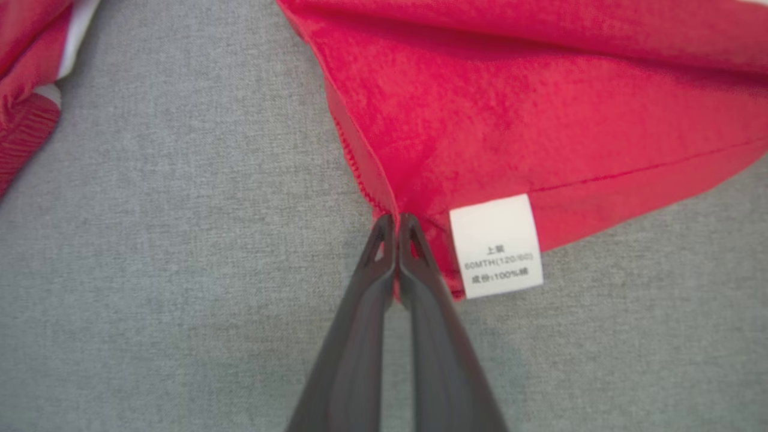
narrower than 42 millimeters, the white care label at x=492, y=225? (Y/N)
Y
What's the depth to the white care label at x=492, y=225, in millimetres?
about 96 millimeters
